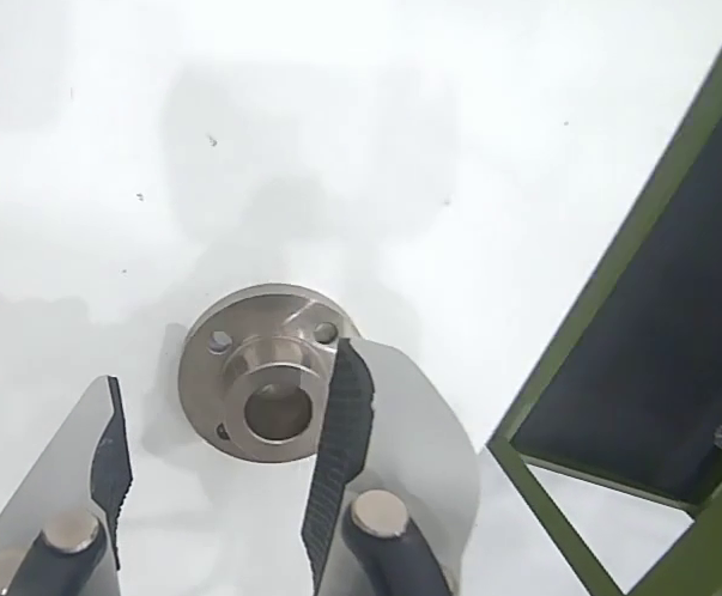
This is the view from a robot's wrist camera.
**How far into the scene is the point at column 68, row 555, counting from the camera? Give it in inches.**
About 2.7 in from the camera.

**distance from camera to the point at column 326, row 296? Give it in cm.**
16.1 cm from the camera.

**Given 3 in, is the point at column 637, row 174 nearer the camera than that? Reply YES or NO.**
NO

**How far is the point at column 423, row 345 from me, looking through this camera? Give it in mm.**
172 mm or so.

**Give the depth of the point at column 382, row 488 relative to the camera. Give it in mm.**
It's about 88 mm away.

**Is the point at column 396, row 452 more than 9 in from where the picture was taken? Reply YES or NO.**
NO

